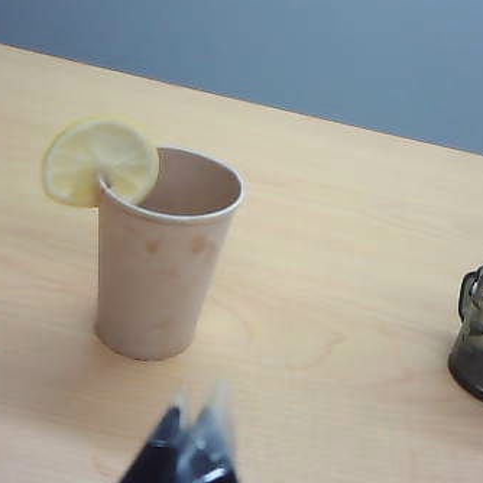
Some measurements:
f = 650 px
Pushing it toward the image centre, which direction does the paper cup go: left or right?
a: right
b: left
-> a
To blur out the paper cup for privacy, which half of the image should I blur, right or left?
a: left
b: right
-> a
